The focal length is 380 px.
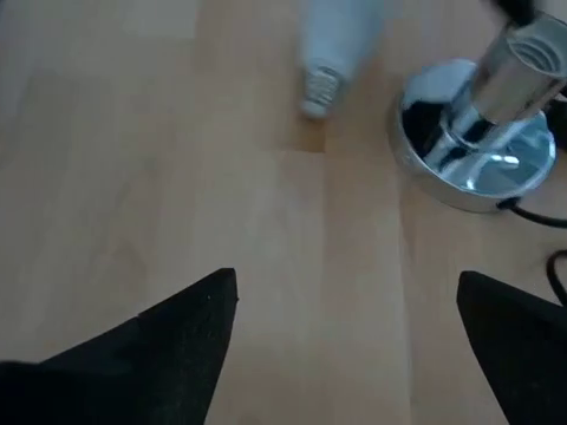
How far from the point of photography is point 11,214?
19.7cm

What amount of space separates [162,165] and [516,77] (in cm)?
17.9

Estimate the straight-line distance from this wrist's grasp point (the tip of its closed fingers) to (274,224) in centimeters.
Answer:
9.9

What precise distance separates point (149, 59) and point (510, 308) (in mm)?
234

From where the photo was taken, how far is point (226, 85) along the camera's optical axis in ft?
0.77

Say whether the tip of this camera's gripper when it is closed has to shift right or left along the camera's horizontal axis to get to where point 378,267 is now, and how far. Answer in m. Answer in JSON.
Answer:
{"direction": "right", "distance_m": 0.032}

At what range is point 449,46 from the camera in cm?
26.1

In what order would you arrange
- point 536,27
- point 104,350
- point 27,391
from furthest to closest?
point 536,27 > point 104,350 > point 27,391

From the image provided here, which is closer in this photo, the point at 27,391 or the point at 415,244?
the point at 27,391

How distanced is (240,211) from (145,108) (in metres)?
0.08

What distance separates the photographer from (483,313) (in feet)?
0.29

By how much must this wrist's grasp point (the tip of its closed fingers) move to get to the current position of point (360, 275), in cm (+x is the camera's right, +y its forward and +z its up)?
(2.2, 8.9, -1.4)

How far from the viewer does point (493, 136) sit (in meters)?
0.19

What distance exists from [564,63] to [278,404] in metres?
0.20

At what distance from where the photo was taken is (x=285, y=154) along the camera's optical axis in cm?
22.0

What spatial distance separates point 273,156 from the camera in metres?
0.22

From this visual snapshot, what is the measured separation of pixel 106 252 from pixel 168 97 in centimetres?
9.5

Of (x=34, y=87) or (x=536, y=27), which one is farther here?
(x=34, y=87)

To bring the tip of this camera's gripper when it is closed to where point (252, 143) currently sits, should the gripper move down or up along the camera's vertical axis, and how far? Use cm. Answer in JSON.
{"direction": "up", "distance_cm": 5.8}

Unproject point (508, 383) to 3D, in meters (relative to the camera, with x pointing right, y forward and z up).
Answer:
(0.049, 0.080, -0.037)

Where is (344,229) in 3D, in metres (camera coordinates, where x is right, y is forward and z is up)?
(0.033, 0.205, -0.009)

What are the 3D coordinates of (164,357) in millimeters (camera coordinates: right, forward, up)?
(-20, 68, -25)

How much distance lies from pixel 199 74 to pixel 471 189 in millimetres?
172

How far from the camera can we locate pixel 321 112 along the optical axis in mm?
230

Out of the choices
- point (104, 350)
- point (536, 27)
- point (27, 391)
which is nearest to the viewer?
point (27, 391)

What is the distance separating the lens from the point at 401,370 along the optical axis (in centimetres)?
18.1

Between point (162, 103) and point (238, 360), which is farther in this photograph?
point (162, 103)
